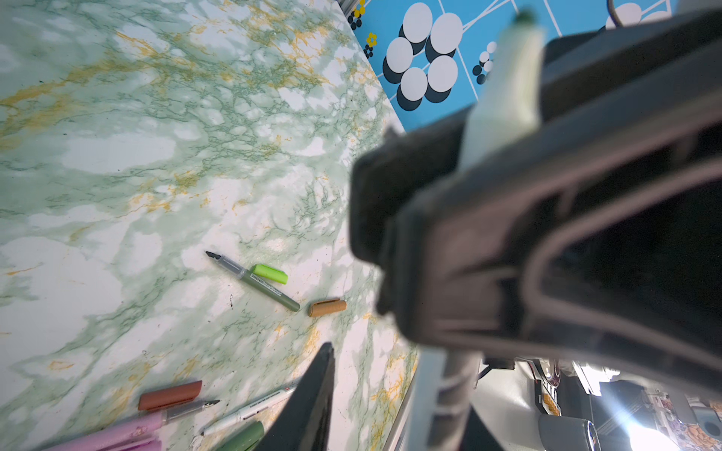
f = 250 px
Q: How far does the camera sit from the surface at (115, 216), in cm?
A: 23.1 cm
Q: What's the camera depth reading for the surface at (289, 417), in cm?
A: 6.1 cm
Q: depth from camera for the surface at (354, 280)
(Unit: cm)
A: 40.2 cm
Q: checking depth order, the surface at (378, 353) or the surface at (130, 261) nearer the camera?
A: the surface at (130, 261)
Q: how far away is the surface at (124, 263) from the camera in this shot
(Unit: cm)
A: 22.6 cm
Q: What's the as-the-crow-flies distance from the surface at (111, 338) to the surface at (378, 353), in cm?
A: 30.7 cm
